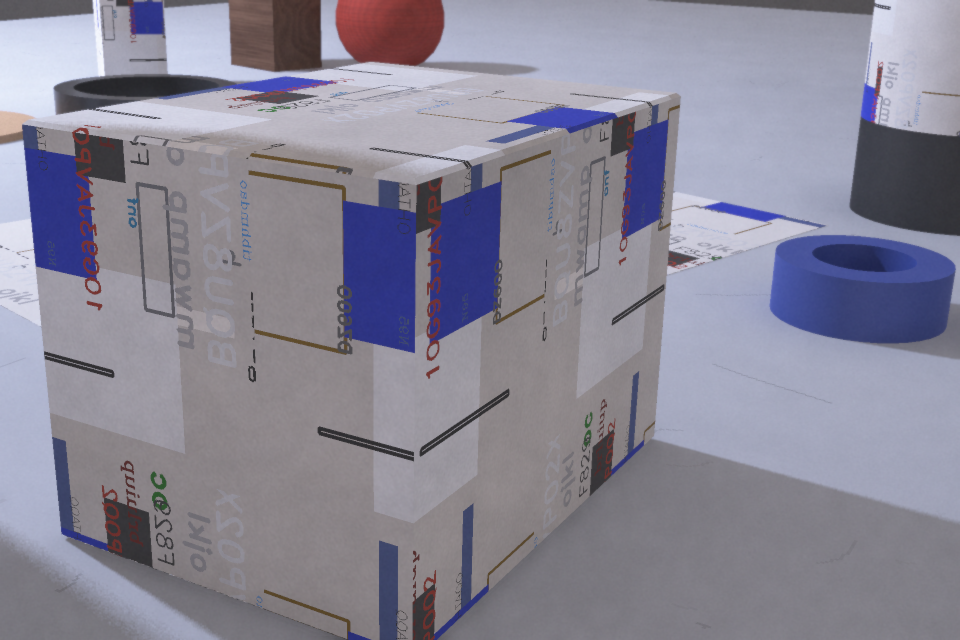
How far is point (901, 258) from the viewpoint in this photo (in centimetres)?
39.2

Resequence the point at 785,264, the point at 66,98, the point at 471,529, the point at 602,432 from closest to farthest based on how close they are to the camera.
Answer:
1. the point at 471,529
2. the point at 602,432
3. the point at 785,264
4. the point at 66,98

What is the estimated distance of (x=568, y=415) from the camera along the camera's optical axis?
245 millimetres

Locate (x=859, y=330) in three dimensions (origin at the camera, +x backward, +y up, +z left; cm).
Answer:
(-36.5, -0.3, -11.4)

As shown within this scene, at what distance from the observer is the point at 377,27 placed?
34.42 inches

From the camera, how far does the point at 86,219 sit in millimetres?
215

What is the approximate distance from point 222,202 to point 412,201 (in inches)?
1.45

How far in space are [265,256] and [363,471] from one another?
0.04m

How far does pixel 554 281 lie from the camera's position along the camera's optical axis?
0.746 feet

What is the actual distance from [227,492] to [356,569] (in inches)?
1.12

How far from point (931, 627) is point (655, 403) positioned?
0.292ft

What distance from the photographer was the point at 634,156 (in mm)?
251

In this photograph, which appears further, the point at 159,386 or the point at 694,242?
the point at 694,242

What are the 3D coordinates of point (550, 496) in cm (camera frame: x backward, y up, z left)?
(-24.5, -3.6, -1.4)

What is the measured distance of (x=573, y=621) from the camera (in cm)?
22.0

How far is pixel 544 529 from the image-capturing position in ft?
0.81

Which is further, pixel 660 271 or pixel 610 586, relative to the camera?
pixel 660 271

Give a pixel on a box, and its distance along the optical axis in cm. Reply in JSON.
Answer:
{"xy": [350, 328], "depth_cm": 19.2}
